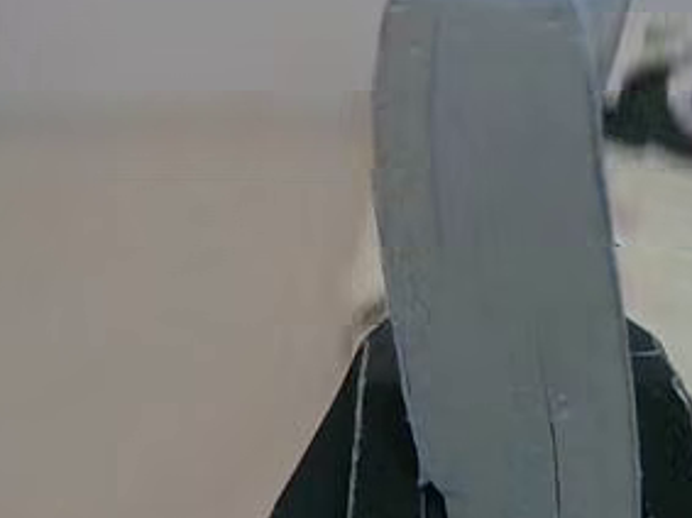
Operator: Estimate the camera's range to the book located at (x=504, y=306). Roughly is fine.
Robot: about 7 centimetres
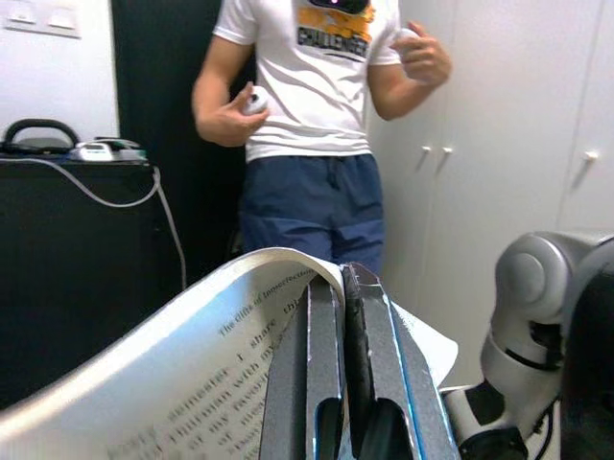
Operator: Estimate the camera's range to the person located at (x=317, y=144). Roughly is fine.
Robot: about 97 centimetres
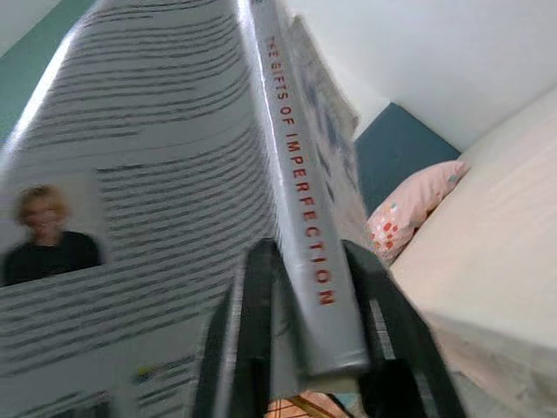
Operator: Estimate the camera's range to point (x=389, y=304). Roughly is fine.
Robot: about 8 centimetres
